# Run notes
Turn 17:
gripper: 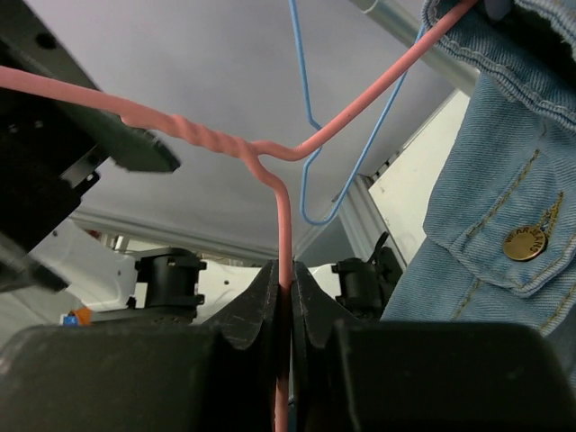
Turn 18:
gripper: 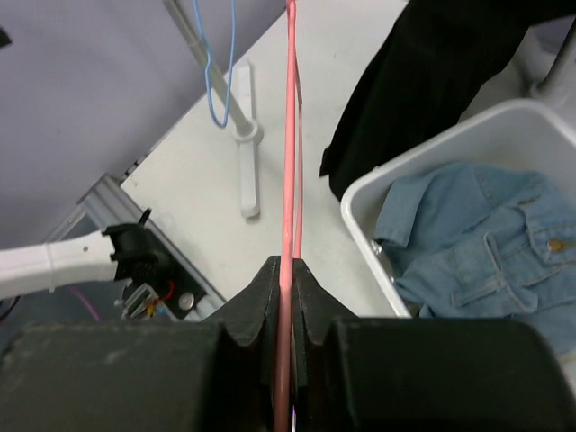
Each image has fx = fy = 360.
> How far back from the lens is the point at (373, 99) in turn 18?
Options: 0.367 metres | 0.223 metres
0.367 metres
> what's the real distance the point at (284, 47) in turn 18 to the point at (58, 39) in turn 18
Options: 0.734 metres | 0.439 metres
0.439 metres
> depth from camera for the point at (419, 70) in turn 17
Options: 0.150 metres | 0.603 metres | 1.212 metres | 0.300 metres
0.603 metres
